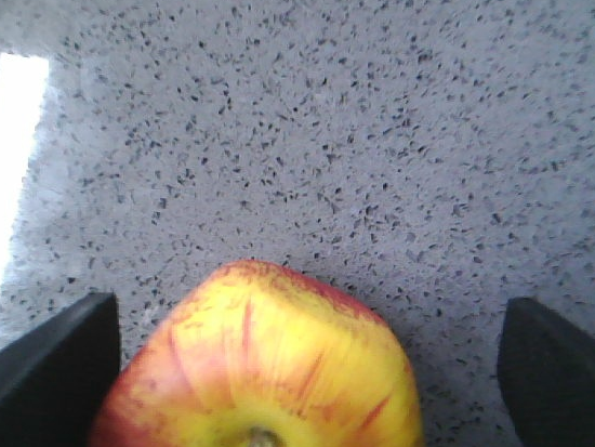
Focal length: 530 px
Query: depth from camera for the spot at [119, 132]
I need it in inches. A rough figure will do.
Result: Approx. 7 inches.
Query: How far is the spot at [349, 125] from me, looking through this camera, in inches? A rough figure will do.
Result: Approx. 7 inches.
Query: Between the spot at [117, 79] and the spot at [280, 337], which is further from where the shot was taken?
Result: The spot at [117, 79].
